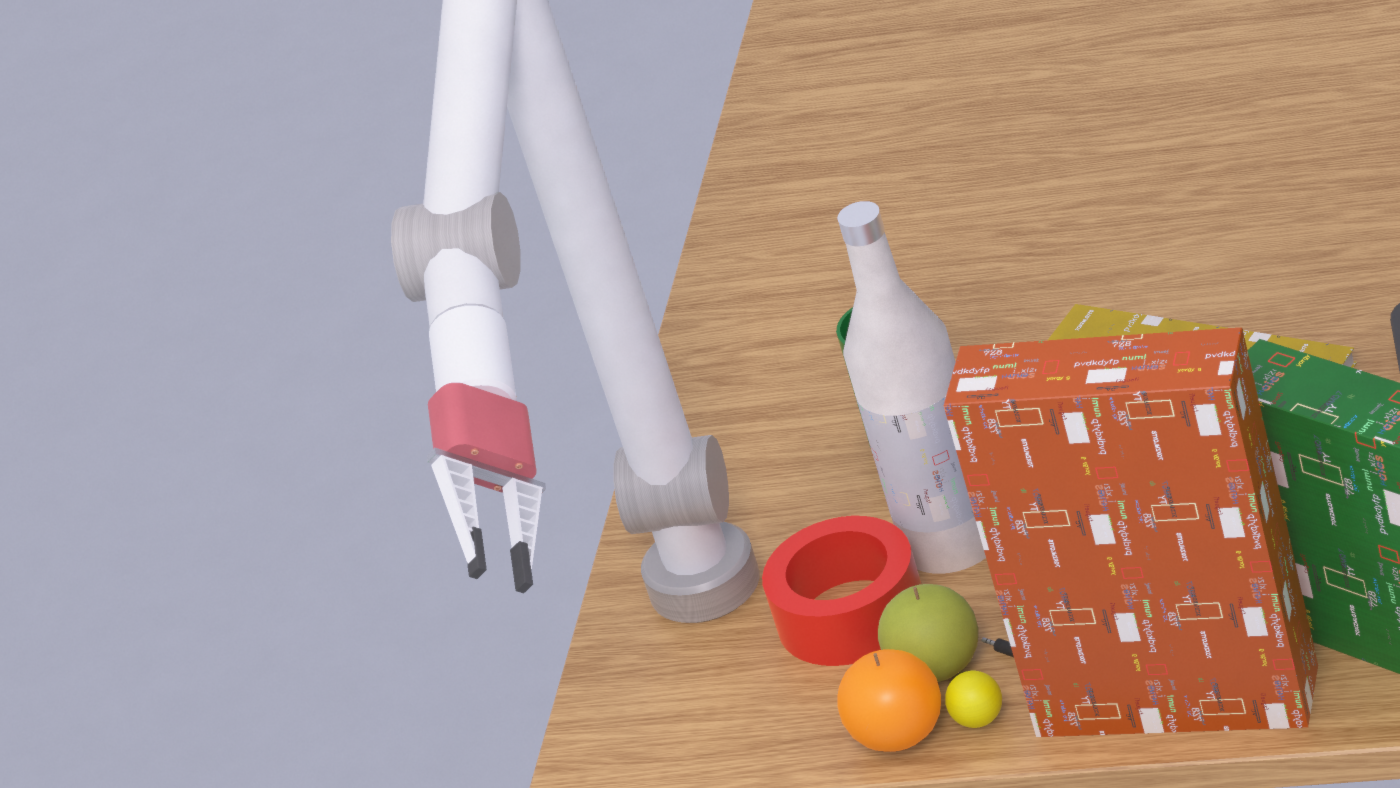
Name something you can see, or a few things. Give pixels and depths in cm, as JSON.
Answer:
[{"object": "bottle", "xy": [906, 400], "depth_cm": 302.5}]

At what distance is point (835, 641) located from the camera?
3054mm

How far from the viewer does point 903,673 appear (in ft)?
9.664

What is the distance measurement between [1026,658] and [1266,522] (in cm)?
20.8

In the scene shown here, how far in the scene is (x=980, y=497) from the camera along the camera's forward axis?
282.4 centimetres

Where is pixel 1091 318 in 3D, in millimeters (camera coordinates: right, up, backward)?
(303, 59, -3297)

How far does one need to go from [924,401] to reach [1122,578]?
0.253 metres

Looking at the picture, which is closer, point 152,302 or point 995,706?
point 995,706

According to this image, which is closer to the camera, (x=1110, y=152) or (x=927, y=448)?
(x=927, y=448)

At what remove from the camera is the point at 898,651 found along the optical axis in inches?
116.86

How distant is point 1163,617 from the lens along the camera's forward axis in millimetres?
2856

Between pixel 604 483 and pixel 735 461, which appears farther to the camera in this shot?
pixel 604 483

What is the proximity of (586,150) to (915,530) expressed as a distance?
15.64 inches

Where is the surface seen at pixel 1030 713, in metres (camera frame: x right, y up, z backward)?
(0.228, -0.221, -2.940)

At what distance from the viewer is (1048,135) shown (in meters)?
3.539

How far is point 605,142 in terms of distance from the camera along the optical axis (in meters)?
5.442

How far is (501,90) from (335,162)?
9.082 feet

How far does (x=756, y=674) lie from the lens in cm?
308.4
